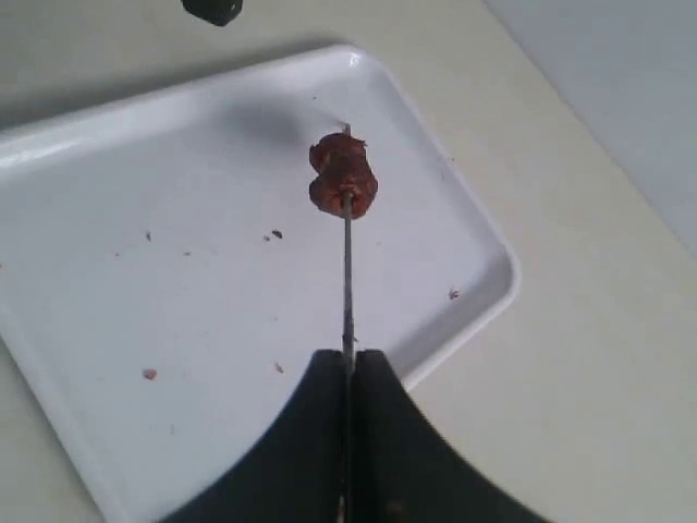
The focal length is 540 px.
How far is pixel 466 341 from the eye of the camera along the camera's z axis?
0.994ft

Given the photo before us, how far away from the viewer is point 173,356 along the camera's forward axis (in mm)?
232

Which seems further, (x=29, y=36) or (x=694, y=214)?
(x=694, y=214)

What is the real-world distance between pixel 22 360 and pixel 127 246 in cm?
6.1

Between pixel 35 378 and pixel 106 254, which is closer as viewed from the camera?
pixel 35 378

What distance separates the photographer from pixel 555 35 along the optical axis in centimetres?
41.8

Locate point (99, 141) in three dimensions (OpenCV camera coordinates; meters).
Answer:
(-0.116, -0.047, 0.254)

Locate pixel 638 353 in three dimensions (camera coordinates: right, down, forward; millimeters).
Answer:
(195, 75, 362)

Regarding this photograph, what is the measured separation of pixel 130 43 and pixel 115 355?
0.542 ft

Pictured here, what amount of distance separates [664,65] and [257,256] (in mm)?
314

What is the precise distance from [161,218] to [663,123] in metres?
0.36

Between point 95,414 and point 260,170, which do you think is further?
point 260,170

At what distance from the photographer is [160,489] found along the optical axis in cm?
21.1

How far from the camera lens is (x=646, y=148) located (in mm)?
419

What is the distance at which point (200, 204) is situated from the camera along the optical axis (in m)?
0.27

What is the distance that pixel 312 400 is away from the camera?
0.09 m

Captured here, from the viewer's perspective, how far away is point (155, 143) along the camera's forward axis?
0.877 feet

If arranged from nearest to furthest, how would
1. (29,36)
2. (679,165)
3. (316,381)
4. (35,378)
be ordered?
1. (316,381)
2. (35,378)
3. (29,36)
4. (679,165)

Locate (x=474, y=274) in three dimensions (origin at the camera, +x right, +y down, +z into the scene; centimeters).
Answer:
(7.7, 2.0, 32.6)

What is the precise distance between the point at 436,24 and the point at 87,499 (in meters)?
0.37

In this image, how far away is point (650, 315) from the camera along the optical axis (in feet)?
1.25

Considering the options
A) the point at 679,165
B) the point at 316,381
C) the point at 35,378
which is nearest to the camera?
the point at 316,381

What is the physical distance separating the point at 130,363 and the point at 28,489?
0.06 m
